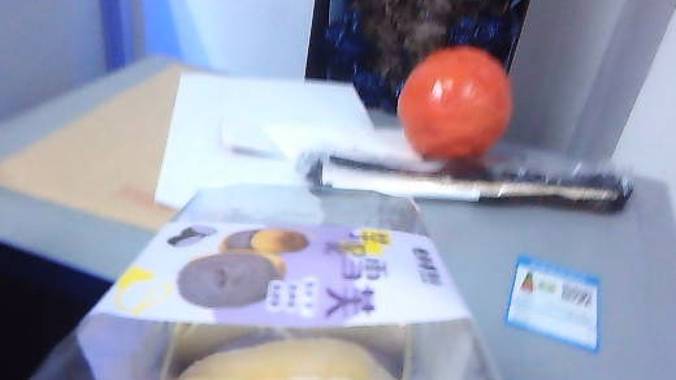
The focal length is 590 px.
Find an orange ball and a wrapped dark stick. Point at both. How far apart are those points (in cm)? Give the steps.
Orange ball: at (455, 100), depth ≈ 38.6 cm
Wrapped dark stick: at (469, 184), depth ≈ 38.4 cm
Offset in the image plane ≈ 5.5 cm
Depth offset = 38.6 − 38.4 = 0.2 cm
Total distance = √(offset in the image plane² + depth offset²) = √(5.5² + 0.2²) = 5.5 cm
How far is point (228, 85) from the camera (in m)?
0.490
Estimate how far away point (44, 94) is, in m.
0.679
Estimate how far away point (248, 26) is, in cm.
80.0
